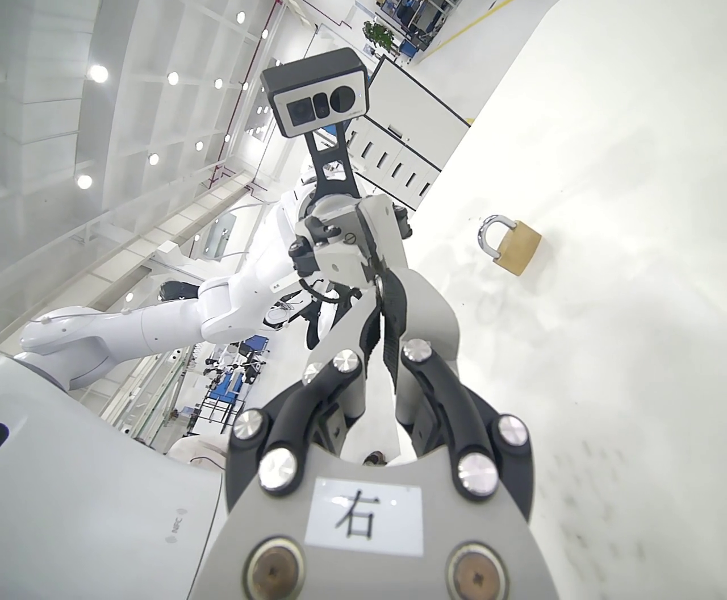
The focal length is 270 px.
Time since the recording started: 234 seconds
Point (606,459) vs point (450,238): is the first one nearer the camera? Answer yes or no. yes
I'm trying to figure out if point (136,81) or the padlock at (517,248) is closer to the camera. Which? the padlock at (517,248)
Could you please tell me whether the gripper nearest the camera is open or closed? It looks nearly closed.
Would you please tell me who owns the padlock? Sorry, the photo can't show that.
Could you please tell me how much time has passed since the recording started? 234 seconds
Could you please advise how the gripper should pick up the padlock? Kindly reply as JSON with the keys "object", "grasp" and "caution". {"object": "padlock", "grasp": "Close the fingers on opposite sides of the body", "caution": "Grip firmly, as the smooth metal may slip"}
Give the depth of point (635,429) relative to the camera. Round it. around 14 centimeters
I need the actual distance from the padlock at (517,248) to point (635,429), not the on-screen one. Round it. around 16 centimeters
